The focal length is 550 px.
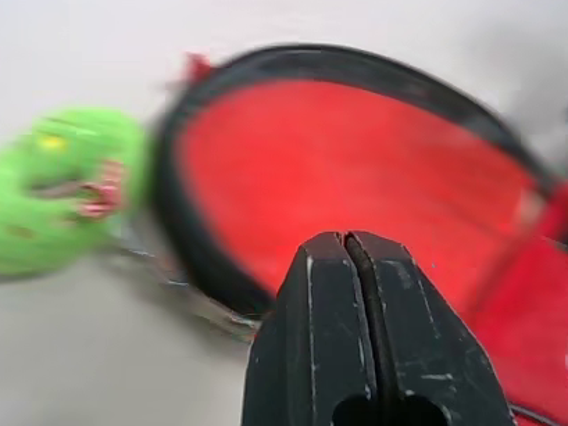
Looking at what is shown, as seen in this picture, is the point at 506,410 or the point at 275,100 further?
the point at 275,100

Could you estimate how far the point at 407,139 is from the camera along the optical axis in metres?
0.243

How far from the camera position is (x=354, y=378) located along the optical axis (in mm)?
60

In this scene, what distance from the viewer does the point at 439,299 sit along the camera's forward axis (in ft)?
0.237

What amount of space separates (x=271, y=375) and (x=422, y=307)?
0.070 ft

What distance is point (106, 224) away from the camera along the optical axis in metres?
0.177

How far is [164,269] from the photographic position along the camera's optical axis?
0.582 feet

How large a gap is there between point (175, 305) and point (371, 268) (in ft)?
0.362

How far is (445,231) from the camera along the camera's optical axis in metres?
0.207

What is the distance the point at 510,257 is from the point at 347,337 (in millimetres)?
165

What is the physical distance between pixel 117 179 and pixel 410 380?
0.464 ft

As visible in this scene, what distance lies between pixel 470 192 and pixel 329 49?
9.5 cm

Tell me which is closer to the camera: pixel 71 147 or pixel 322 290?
pixel 322 290

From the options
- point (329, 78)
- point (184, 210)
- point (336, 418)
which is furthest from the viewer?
point (329, 78)

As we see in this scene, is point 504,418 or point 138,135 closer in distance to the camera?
point 504,418

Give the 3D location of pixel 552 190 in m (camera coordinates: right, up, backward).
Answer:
(0.121, 0.010, -0.242)

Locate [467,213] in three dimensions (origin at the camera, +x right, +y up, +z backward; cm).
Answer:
(7.4, 0.0, -21.9)

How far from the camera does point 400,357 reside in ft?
0.205

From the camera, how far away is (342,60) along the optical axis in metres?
0.260

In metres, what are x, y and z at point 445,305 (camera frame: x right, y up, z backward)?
(0.021, -0.012, -0.072)

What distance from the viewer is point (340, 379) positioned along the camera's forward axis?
6.0 centimetres

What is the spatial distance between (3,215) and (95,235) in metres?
0.027

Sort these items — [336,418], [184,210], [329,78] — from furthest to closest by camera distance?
1. [329,78]
2. [184,210]
3. [336,418]
